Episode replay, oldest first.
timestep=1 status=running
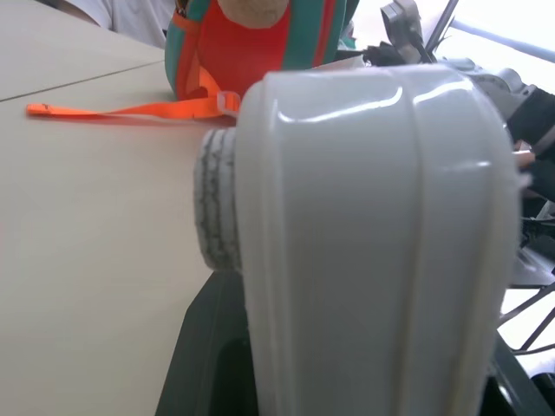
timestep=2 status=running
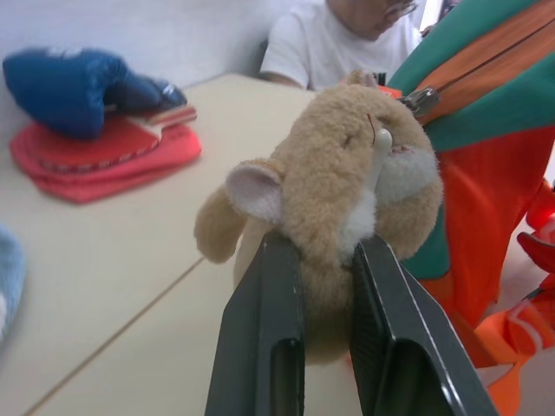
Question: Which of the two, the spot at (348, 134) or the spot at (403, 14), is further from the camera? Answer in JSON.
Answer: {"value": "spot at (403, 14)"}

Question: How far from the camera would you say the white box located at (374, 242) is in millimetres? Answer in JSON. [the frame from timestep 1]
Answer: {"value_mm": 52}

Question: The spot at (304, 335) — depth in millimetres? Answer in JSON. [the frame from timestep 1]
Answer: {"value_mm": 55}

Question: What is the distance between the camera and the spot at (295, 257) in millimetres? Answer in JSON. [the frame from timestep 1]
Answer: {"value_mm": 53}

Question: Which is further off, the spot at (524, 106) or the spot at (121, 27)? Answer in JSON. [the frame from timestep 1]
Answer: {"value": "spot at (121, 27)"}

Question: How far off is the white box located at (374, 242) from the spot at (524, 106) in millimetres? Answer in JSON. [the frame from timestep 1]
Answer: {"value_mm": 357}

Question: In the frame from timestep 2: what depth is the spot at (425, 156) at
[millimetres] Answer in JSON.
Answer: {"value_mm": 98}

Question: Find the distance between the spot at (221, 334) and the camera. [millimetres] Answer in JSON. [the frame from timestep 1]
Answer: {"value_mm": 60}

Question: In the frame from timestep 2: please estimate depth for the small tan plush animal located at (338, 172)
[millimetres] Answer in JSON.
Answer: {"value_mm": 83}

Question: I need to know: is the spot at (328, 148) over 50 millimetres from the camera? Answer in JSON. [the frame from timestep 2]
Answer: {"value": true}

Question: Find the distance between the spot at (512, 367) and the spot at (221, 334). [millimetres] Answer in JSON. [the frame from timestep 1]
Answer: {"value_mm": 54}

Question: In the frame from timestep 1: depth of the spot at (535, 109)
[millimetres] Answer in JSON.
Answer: {"value_mm": 313}

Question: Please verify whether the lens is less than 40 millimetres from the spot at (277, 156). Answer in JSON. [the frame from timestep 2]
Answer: {"value": false}

